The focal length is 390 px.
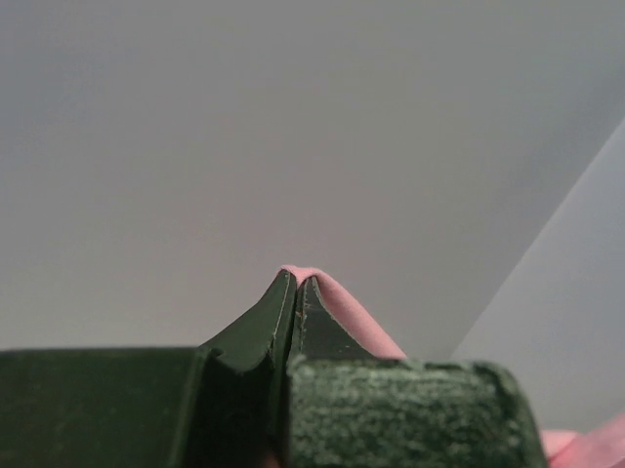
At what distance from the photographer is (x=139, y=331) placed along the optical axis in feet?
1.97

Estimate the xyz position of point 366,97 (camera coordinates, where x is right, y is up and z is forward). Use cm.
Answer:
(7.4, 18.6, 50.6)

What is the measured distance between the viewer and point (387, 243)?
67.9 cm

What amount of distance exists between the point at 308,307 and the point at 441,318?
0.86 m

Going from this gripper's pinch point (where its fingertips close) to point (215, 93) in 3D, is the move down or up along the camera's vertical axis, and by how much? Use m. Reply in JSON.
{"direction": "up", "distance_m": 0.182}

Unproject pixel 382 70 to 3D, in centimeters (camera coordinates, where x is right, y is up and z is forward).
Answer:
(9.3, 21.7, 49.3)

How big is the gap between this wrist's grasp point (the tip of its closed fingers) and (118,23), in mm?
359

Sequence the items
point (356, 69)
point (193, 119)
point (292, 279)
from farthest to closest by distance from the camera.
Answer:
point (356, 69) → point (193, 119) → point (292, 279)

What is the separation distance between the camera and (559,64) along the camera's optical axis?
0.59 m

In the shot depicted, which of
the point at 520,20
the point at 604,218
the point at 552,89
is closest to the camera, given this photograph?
the point at 520,20

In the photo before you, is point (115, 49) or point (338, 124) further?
point (338, 124)

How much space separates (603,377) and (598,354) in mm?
42

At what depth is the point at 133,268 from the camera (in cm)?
53.1

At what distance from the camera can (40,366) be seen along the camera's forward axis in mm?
33

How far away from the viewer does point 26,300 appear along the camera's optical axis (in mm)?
504

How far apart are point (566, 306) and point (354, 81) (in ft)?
2.10

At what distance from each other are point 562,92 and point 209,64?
0.56 m

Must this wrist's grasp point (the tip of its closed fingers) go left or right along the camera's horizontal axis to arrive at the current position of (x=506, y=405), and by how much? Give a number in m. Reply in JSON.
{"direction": "right", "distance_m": 0.021}

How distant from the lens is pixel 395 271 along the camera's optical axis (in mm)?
732

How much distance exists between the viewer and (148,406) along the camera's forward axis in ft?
0.10

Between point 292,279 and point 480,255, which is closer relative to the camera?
point 292,279

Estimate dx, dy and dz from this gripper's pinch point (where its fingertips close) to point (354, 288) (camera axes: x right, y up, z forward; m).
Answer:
(0.086, -0.076, 0.568)

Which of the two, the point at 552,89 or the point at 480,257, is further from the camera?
the point at 480,257

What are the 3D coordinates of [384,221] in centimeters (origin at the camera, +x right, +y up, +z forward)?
(12.4, 2.8, 64.6)

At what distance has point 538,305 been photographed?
0.82 meters

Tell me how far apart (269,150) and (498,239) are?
541 mm

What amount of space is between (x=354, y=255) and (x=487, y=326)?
18.77 inches
